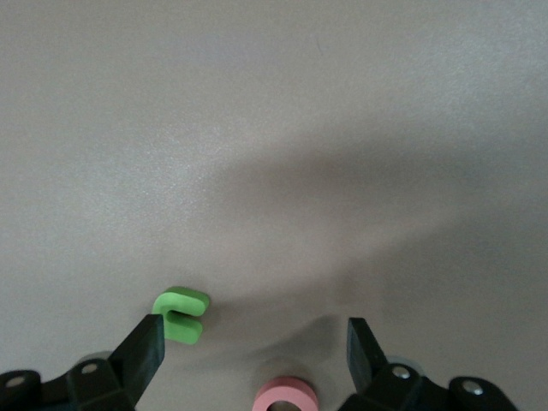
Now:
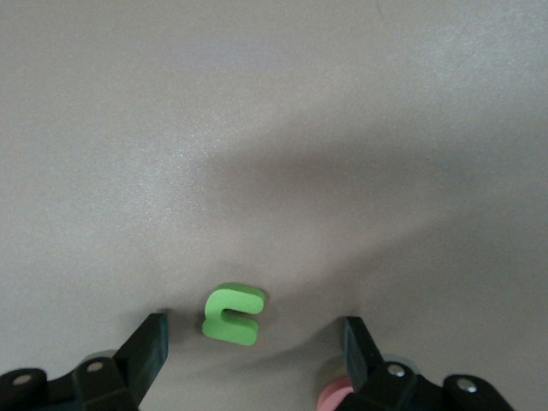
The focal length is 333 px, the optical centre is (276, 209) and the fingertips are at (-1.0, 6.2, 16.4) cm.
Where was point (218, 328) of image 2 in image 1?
[163, 327]
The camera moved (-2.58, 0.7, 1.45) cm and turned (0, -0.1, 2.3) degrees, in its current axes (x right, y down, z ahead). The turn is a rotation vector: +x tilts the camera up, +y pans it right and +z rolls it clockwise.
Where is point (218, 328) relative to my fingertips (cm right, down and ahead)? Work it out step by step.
Match in image 1: (163, 327)
Lens distortion: small
With the camera's turn undone = (163, 327) rotated by (0, 0.1, -2.3) degrees = (168, 331)
Parallax in x = 168 - 218 = -50 px
Pixels from centre = 168 - 276 = -108 px
Depth = (focal length × move right - pixels from centre × move ahead) / parallax = (333 × (-2.58) - (-108) × 1.45) / (-50) = (-859.14 - (-156.6)) / (-50) = -702.54 / (-50) = 14.1 cm
Right of the camera = (x - centre x) × depth / focal length = (218 - 276) × 14.1 / 333 = -2.5 cm
Down from the camera = (y - centre y) × depth / focal length = (328 - 209) × 14.1 / 333 = 5.0 cm
Offset = (right, down, depth) - fingertips = (-2.5, 5.0, 14.1) - (-1.0, 6.2, 16.4) = (-1.5, -1.2, -2.3) cm
Between the fingers? maybe
